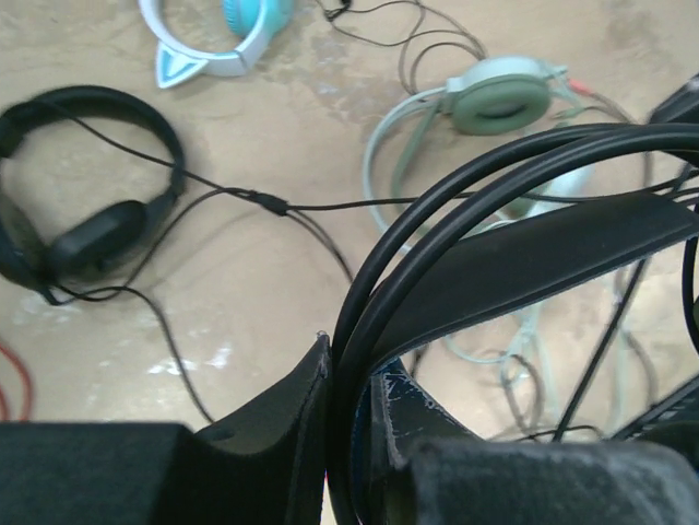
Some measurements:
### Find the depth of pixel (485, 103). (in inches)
17.7 in.

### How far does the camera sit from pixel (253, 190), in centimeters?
47.0 cm.

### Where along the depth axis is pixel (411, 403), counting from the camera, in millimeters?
94 mm.

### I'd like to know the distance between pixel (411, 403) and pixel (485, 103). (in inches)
16.5 in.

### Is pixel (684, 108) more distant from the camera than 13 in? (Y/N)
N.

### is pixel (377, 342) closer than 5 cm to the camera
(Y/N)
N.

